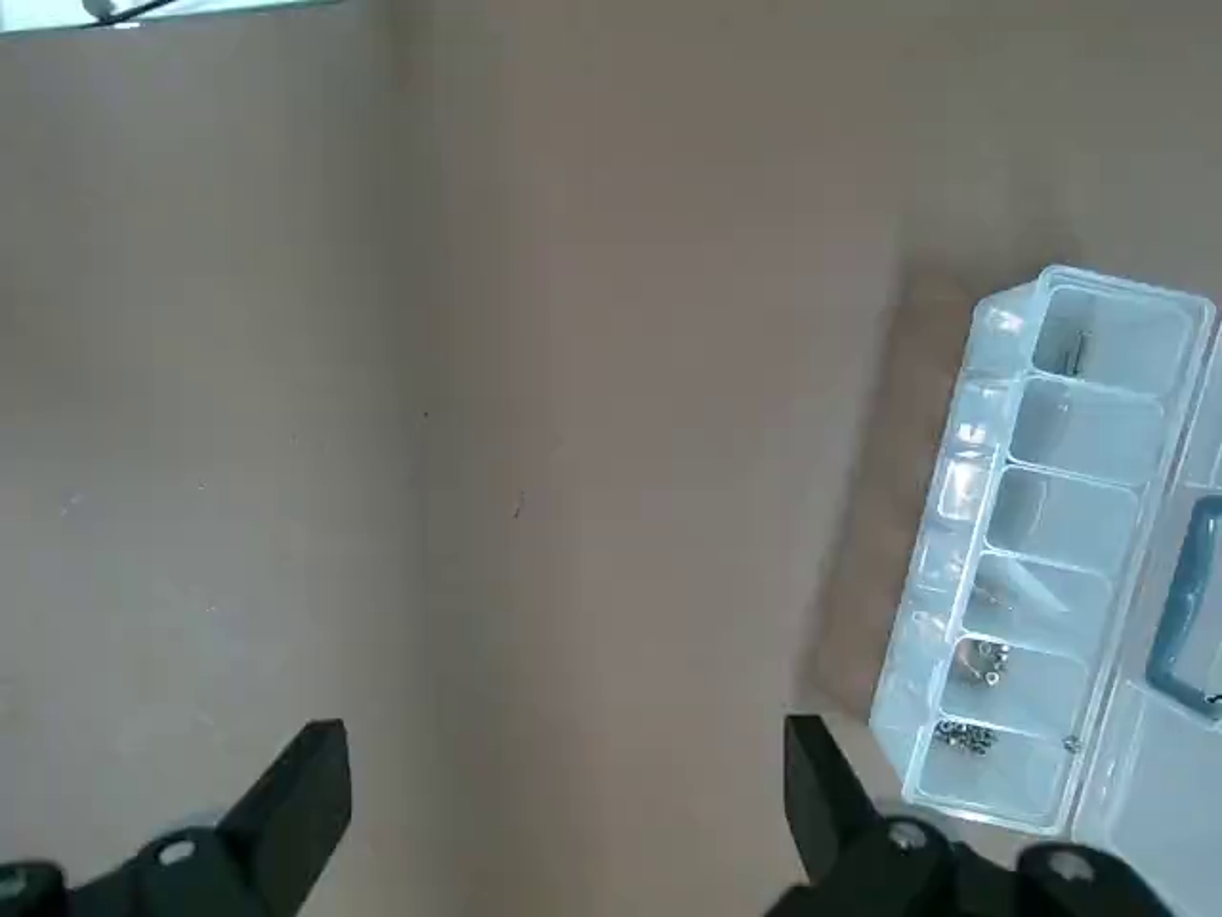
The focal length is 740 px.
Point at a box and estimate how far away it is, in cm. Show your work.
Pixel: (1041, 612)
Edge pixels: (1037, 834), (1107, 278)
Size in the image = sqrt((1107 - 1037)^2 + (834 - 278)^2) = 560 px
True size: about 35.8 cm
Depth = focal length * true size / size in the image = 740 * 35.8 / 560 = 47.3 cm
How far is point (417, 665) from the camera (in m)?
0.577
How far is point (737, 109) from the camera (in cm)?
52.7
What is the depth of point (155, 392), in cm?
55.6
